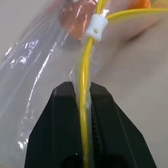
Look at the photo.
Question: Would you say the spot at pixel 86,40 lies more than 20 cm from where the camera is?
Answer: No.

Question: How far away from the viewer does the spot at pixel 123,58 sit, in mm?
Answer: I'd estimate 162 mm.

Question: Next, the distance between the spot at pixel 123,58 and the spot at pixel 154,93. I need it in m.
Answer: About 0.036 m apart.

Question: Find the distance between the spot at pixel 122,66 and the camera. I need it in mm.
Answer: Around 158 mm.

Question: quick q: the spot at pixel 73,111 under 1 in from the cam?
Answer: No.

